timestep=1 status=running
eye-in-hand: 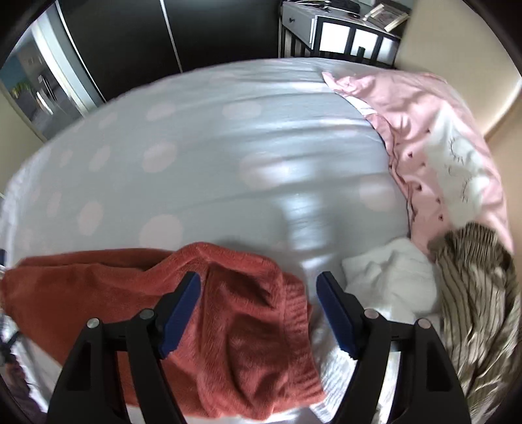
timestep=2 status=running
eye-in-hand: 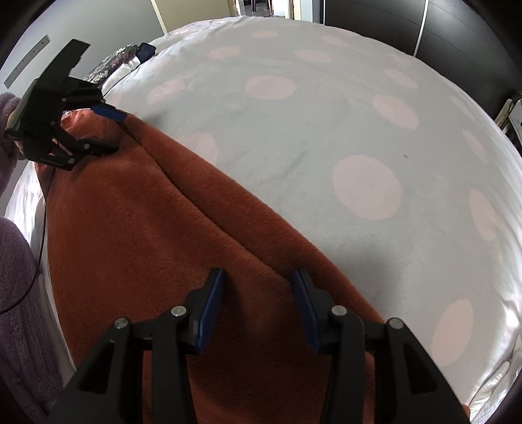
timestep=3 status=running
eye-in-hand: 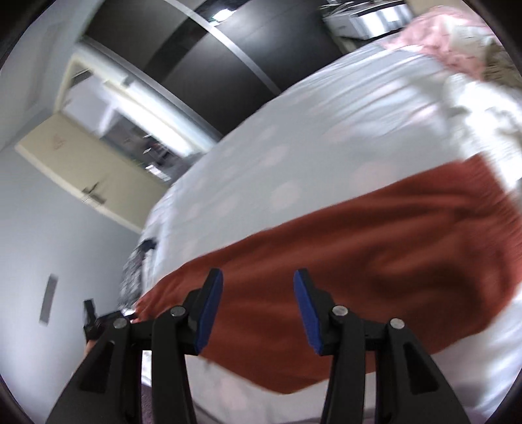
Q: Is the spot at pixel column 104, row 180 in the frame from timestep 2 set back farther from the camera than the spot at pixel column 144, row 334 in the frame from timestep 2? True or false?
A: True
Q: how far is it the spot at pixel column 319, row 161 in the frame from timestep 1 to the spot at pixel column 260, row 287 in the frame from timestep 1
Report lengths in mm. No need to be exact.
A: ~218 mm
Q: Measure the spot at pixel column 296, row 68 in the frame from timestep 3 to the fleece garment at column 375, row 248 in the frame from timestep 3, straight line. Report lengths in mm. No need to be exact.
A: ~1638 mm
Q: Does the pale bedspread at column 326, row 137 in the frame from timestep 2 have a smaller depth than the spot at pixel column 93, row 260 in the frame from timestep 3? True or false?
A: True
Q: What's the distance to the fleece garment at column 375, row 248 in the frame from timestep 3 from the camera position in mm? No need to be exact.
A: ~189 mm
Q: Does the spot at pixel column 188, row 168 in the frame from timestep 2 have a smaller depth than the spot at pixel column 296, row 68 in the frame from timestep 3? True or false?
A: True
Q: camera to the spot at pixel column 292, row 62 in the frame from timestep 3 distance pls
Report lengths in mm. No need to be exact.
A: ~1205 mm
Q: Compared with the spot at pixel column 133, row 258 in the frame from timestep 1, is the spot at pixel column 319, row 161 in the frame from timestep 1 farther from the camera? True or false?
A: True
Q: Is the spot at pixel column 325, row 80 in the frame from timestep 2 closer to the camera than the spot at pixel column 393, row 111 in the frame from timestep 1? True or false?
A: True
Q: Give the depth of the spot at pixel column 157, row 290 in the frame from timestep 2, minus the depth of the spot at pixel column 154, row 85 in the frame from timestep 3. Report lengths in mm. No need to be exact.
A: -1249 mm
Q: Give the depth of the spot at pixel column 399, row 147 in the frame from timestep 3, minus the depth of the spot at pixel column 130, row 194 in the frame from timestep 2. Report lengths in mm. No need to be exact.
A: 86 mm
